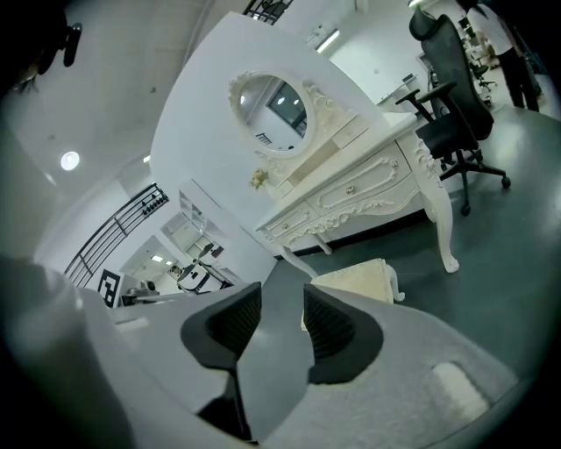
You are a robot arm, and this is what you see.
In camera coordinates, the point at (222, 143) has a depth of 1.1 m.
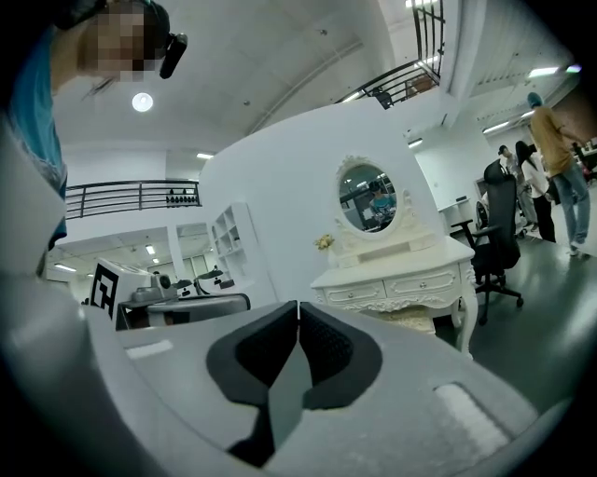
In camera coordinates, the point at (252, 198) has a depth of 1.9 m.
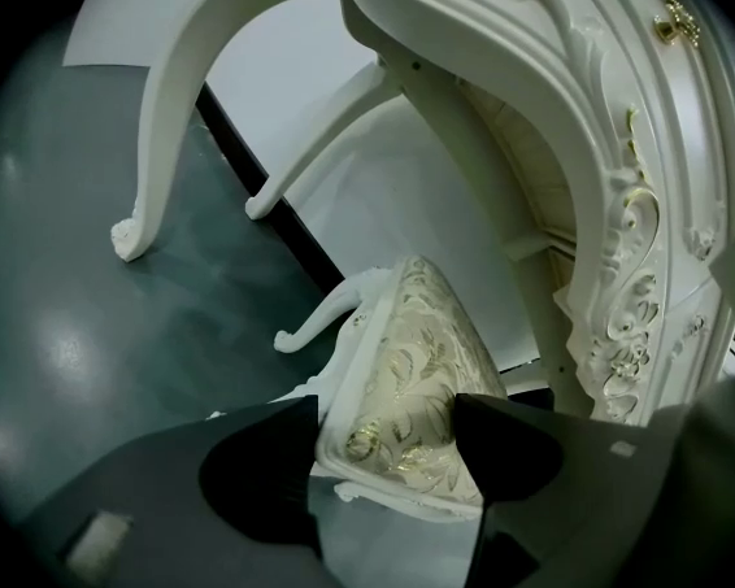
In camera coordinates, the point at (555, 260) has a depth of 0.3 m.
